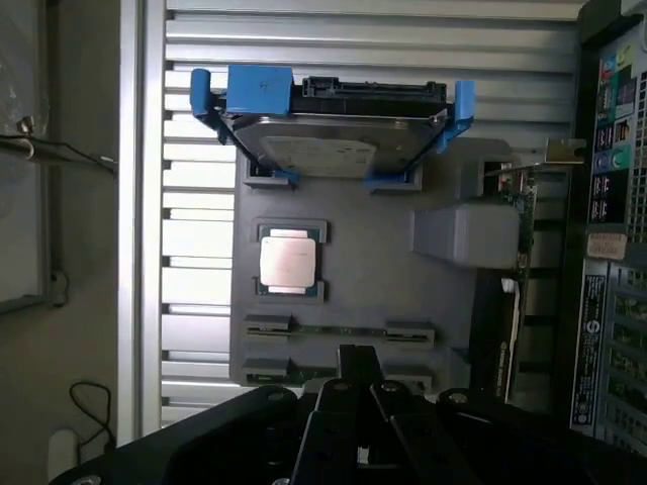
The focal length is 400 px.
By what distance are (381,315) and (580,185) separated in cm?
18.2

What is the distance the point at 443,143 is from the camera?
187mm

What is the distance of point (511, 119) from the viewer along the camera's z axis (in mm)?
317

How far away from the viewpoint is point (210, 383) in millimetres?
334

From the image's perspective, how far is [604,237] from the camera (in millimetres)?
281

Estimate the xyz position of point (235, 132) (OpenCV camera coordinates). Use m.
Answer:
(-0.042, -0.054, 0.189)

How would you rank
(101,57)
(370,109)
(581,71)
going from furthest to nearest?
1. (101,57)
2. (581,71)
3. (370,109)

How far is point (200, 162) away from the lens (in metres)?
0.33

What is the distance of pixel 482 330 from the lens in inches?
10.66

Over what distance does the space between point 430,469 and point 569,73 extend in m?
0.35

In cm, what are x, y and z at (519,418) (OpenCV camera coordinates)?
(4.6, 4.1, 9.3)

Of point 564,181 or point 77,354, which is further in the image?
point 77,354

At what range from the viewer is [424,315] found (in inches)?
12.51

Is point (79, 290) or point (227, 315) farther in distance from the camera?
point (79, 290)

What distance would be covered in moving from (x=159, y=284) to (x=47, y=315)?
112.8 cm

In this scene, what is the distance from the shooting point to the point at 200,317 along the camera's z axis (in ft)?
1.08

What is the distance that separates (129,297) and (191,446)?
0.916 feet
